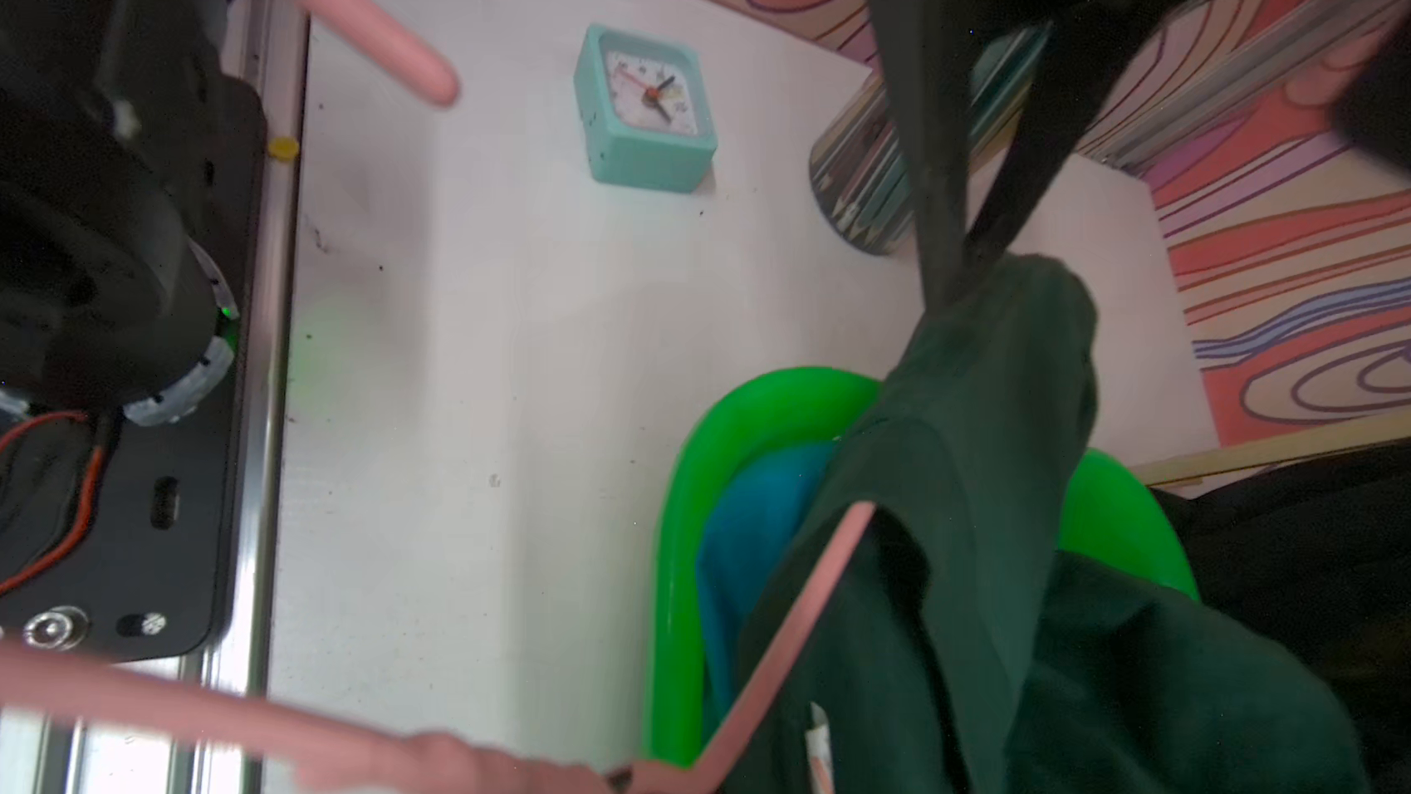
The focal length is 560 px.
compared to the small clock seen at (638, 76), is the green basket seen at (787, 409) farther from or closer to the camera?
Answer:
closer
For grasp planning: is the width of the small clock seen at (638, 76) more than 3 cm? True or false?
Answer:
True
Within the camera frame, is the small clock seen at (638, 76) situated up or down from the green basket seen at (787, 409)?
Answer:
up
